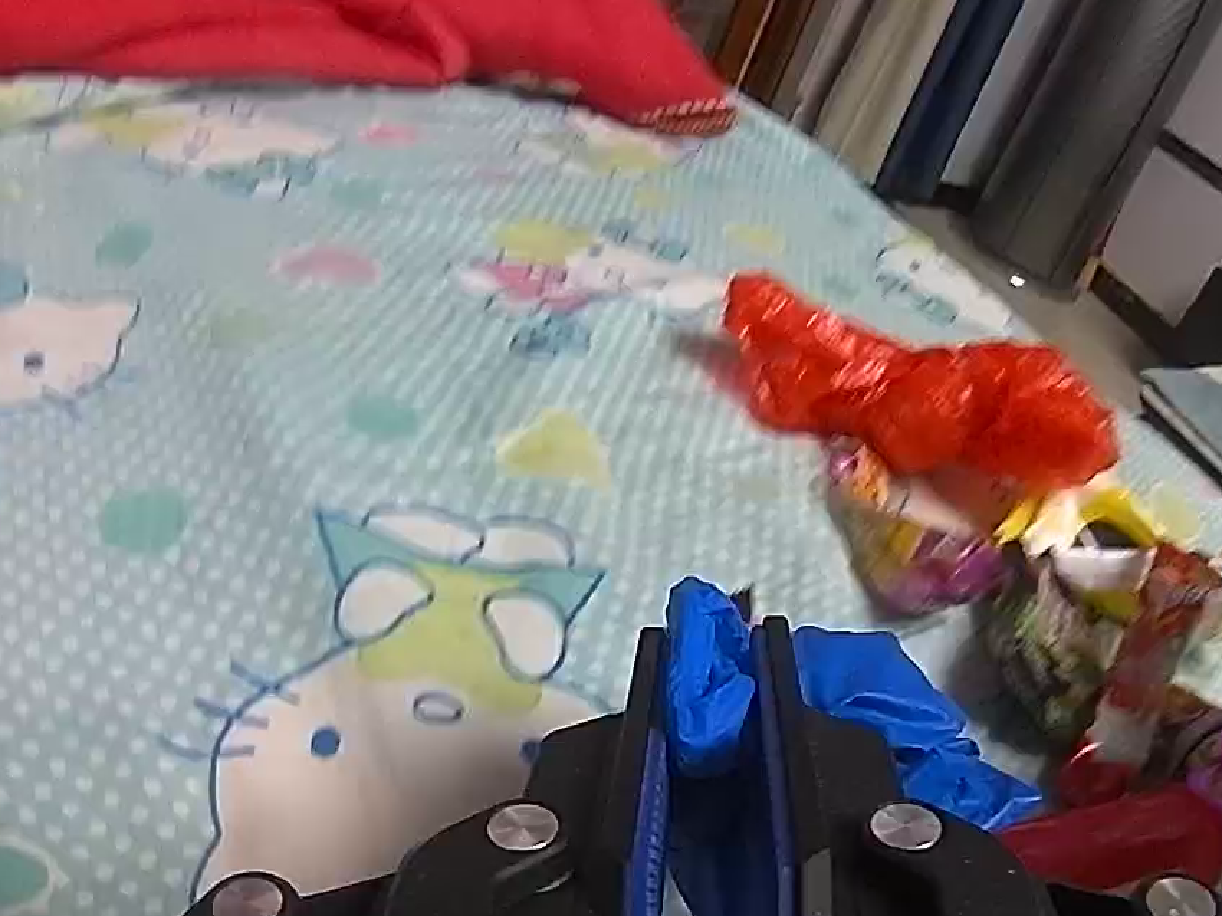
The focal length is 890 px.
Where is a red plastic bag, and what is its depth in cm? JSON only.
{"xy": [1002, 407], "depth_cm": 28.8}
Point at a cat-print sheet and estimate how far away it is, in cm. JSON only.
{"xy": [75, 504], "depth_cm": 17.7}
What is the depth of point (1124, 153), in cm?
216.2
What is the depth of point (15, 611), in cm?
15.1
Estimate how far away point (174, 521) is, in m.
0.186
